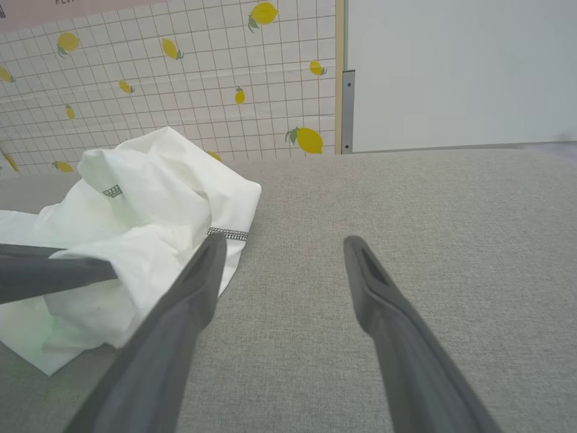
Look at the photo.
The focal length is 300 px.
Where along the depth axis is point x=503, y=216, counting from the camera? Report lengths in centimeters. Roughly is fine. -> 31
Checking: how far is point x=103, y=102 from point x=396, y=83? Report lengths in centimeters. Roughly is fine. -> 97
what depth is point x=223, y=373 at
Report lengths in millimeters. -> 198
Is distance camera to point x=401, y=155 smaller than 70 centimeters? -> yes
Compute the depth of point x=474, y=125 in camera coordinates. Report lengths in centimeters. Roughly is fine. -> 108
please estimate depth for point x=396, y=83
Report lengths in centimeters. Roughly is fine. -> 101
